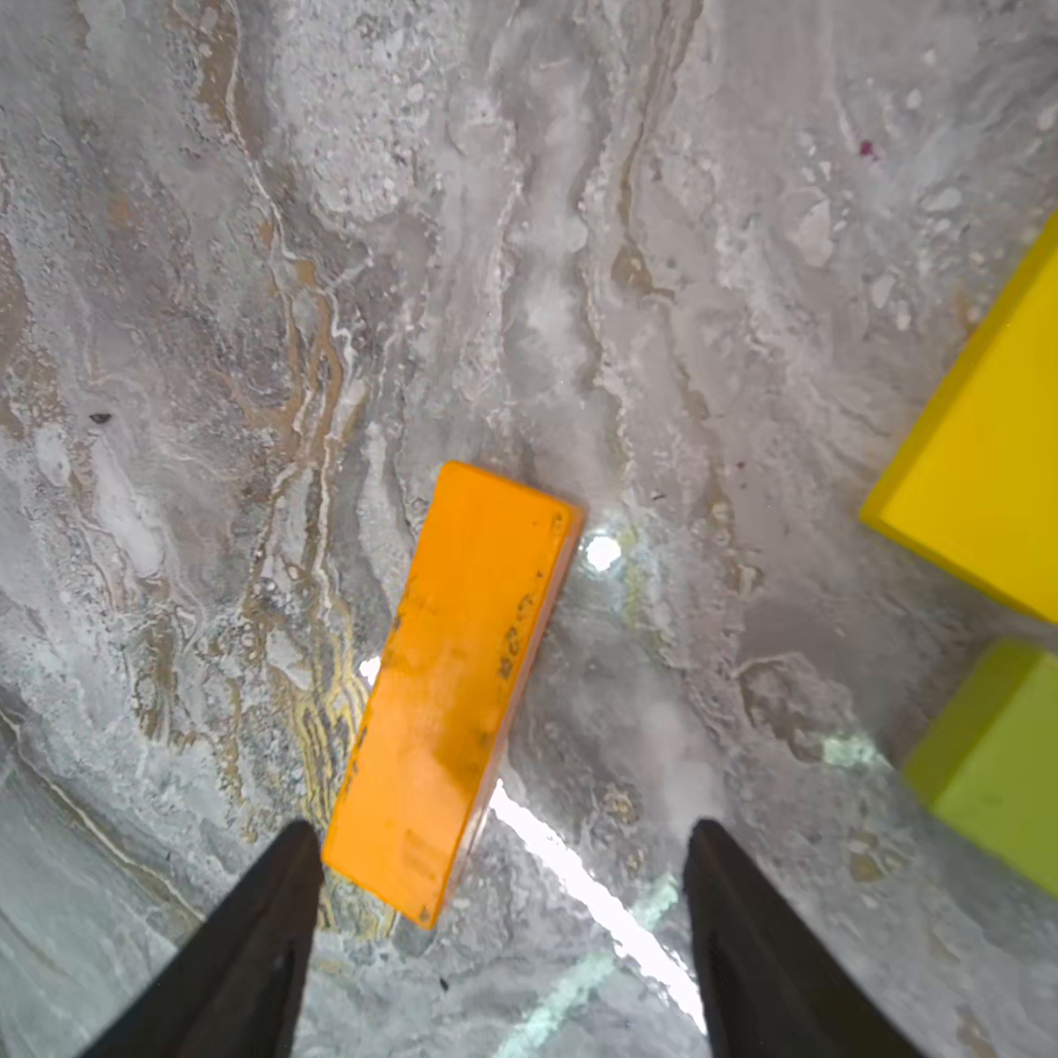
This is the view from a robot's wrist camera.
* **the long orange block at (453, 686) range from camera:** 12 centimetres
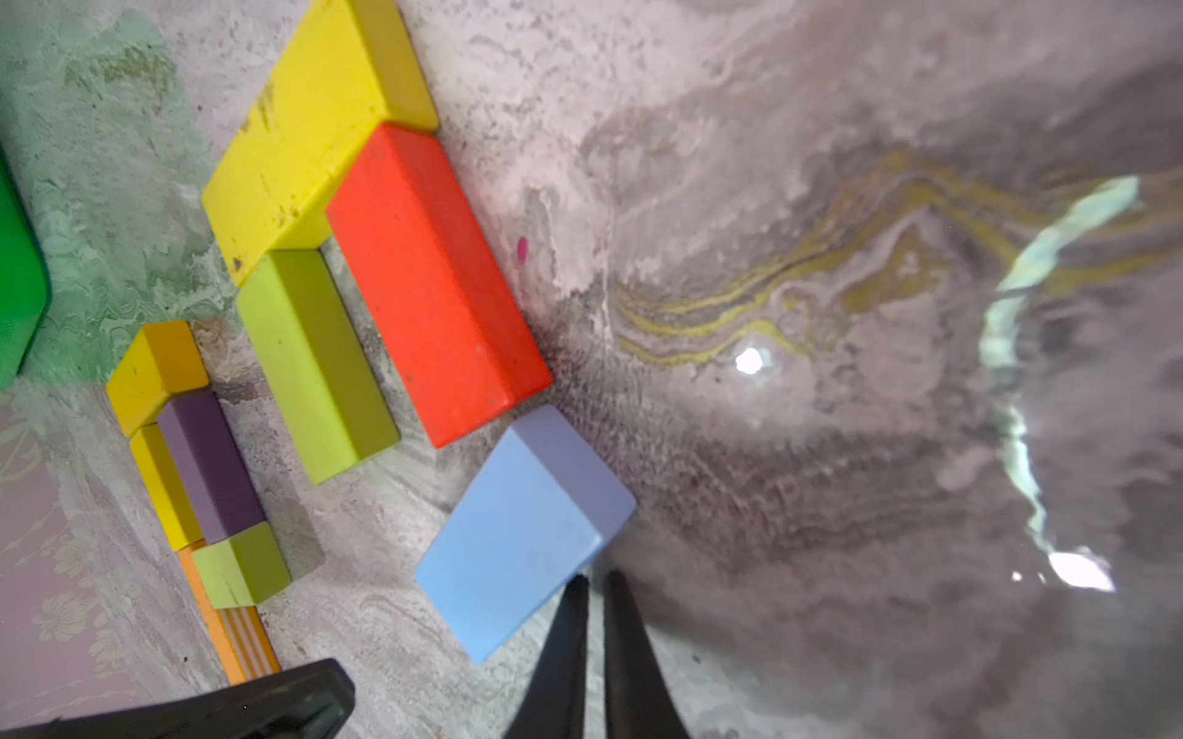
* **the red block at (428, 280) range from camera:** 8 centimetres
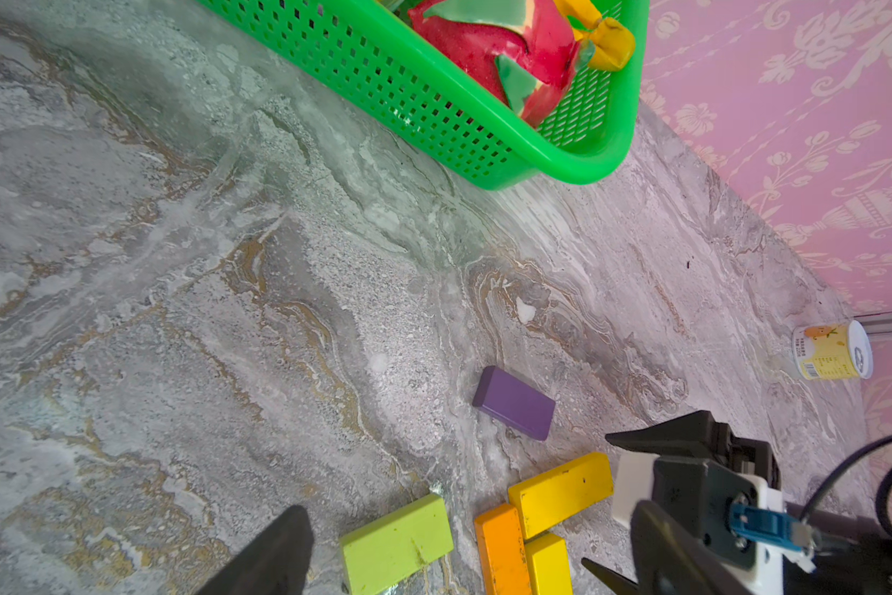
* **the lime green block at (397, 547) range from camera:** 20 centimetres
